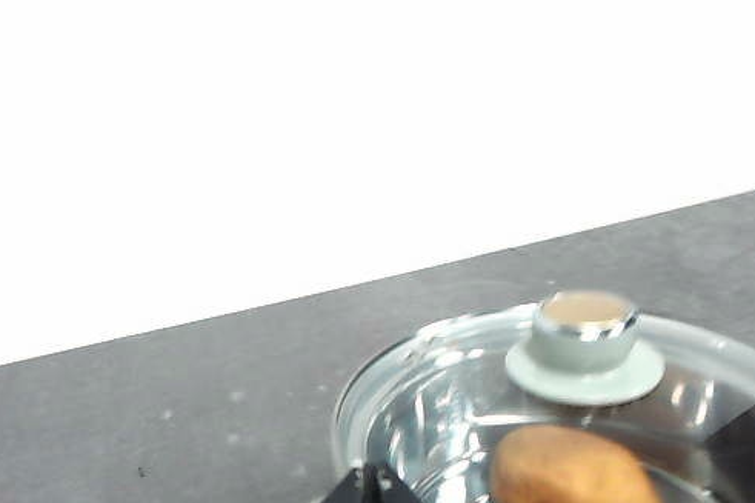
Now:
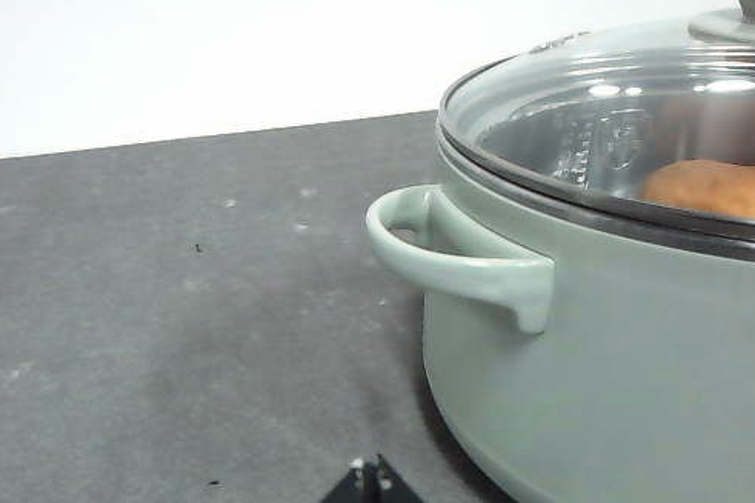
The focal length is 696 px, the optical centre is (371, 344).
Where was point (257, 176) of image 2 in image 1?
[190, 379]
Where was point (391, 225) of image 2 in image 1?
out of view
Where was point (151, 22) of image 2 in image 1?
[82, 245]
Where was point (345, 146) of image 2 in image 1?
[267, 338]
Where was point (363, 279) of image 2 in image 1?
[291, 495]
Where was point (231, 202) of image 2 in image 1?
[168, 413]
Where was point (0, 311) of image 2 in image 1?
out of view
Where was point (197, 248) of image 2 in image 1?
[140, 472]
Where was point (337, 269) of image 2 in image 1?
[267, 486]
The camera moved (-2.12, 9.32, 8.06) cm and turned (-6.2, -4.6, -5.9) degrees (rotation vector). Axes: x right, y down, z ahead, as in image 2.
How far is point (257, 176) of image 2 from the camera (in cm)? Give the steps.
Same point in image 1: (190, 379)
Lens distortion: small
Without the rotation = (190, 379) rotated by (6.2, 4.6, 5.9) degrees = (250, 288)
Parallax in y = 288 - 176 = 112 px
Pixels from centre = 288 - 344 = -56 px
Depth = (focal length * move down - pixels from centre * move ahead) / parallax = (696 * 9.32 - (-56) * 8.06) / 112 = (6486.72 - (-451.36)) / 112 = 6938.08 / 112 = 61.9 cm
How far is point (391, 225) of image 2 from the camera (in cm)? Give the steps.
Same point in image 1: out of view, so can't triangulate
Depth by eye ~ 24.8 cm
